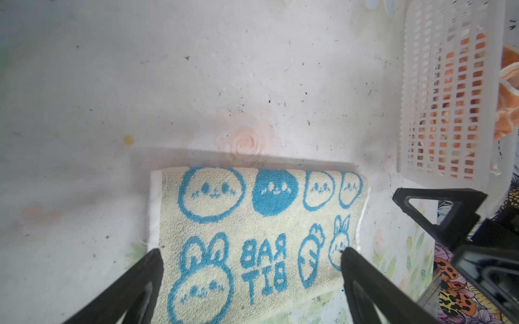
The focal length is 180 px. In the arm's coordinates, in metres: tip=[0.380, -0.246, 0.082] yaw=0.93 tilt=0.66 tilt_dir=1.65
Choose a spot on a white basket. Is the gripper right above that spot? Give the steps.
White basket: at (438, 98)
Spot straight below the gripper: (214, 221)
Offset right in the picture ≈ 0.322 m
Offset up in the picture ≈ 0.120 m
Picture right, in the arm's axes = (cos(yaw), sin(yaw)) = (cos(0.93), sin(0.93)) = (0.598, 0.802)
Picture up, in the arm's axes = (-sin(yaw), cos(yaw)) = (-0.802, 0.598)
Move = offset right × picture right + offset up × picture up = 0.322 × (0.598, 0.802) + 0.120 × (-0.802, 0.598) = (0.096, 0.330) m
New position = tip + move = (0.380, -0.246) + (0.096, 0.330) = (0.476, 0.084) m
Length of the move = √(0.096² + 0.330²) = 0.344 m
Lined up (within 0.02 m)? 0.344 ≥ 0.02, so no
